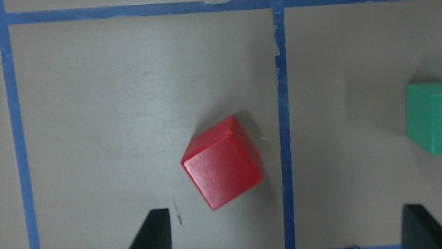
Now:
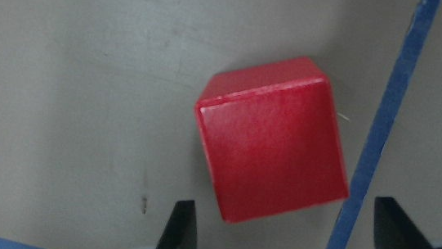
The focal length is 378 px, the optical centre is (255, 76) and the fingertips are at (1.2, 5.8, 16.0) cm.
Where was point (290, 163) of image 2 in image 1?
[229, 172]
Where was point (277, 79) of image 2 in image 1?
[214, 136]
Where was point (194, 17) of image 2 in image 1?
[171, 116]
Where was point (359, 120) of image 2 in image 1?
[272, 136]
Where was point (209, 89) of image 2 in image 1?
[186, 151]
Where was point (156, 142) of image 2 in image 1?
[174, 184]
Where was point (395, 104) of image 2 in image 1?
[286, 122]
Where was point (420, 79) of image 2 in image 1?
[293, 105]
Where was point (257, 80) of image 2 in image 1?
[206, 139]
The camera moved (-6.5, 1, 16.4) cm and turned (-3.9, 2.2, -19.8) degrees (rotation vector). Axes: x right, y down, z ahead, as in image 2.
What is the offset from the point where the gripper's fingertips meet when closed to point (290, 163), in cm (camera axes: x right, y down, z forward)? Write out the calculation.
In image 1: (229, 172)
Lens distortion: small
Without the rotation = (229, 172) rotated by (3.9, -2.2, 19.8) degrees = (189, 129)
Shift in x = 189 - 290 = -101 px
Pixels from centre = 189 - 255 = -66 px
Depth = (focal length · move right - pixels from centre · move ahead) / shift = (378 · (-6.5) - (-66) · 16.4) / (-101) = (-2457 - (-1082.4)) / (-101) = -1374.6 / (-101) = 13.6 cm
Right of the camera = (x - centre x) · depth / focal length = (290 - 255) · 13.6 / 378 = 1.3 cm
Down from the camera = (y - centre y) · depth / focal length = (163 - 76) · 13.6 / 378 = 3.1 cm
From the fingertips = (right, down, depth) - fingertips = (1.3, 3.1, 13.6) - (1.2, 5.8, 16.0) = (0.1, -2.7, -2.4) cm
Between the fingers? no
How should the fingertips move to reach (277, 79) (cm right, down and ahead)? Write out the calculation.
In image 1: (214, 136)
Lens distortion: small
Without the rotation = (214, 136) rotated by (3.9, -2.2, 19.8) degrees = (186, 91)
Shift in x = 186 - 277 = -91 px
Pixels from centre = 186 - 255 = -69 px
Depth = (focal length · move right - pixels from centre · move ahead) / shift = (378 · (-6.5) - (-69) · 16.4) / (-91) = (-2457 - (-1131.6)) / (-91) = -1325.4 / (-91) = 14.6 cm
Right of the camera = (x - centre x) · depth / focal length = (277 - 255) · 14.6 / 378 = 0.8 cm
Down from the camera = (y - centre y) · depth / focal length = (79 - 76) · 14.6 / 378 = 0.1 cm
From the fingertips = (right, down, depth) - fingertips = (0.8, 0.1, 14.6) - (1.2, 5.8, 16.0) = (-0.4, -5.7, -1.4) cm
Between the fingers? no
